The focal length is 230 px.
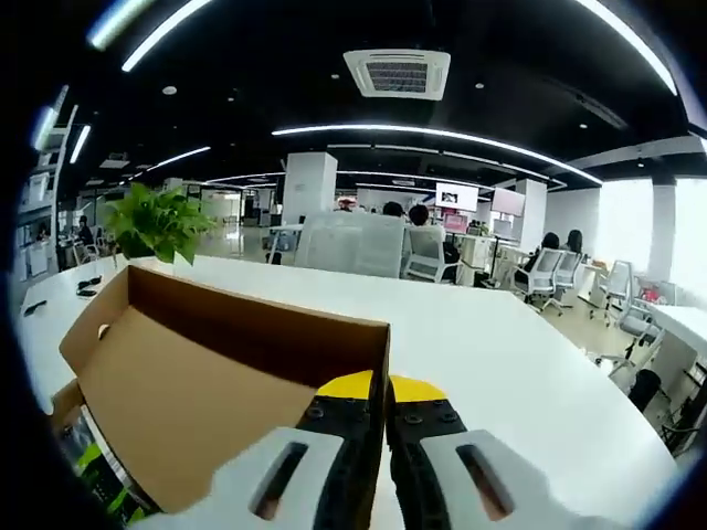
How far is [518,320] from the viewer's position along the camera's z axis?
1.789 ft

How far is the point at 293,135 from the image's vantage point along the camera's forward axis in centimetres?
376.4

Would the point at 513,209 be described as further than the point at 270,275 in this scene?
Yes

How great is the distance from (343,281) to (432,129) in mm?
3399

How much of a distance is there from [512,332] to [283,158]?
553.1 centimetres

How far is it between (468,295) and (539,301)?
9.367ft

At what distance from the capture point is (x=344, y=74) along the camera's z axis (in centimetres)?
189.8

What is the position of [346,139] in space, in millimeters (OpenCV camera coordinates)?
(-550, -2642, 4185)

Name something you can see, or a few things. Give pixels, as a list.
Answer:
- green potted plant (161,226)

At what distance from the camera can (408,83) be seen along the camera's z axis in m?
1.796

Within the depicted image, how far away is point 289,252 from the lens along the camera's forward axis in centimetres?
411.3

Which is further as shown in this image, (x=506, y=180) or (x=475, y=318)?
(x=506, y=180)

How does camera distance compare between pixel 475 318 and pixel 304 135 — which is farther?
pixel 304 135

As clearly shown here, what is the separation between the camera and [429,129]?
312.9cm

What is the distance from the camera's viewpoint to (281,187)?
15.778 feet

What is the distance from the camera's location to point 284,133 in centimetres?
341.9

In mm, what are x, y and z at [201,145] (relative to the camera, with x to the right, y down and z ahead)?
(-3477, -2519, 3230)

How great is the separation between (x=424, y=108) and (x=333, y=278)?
293.0cm
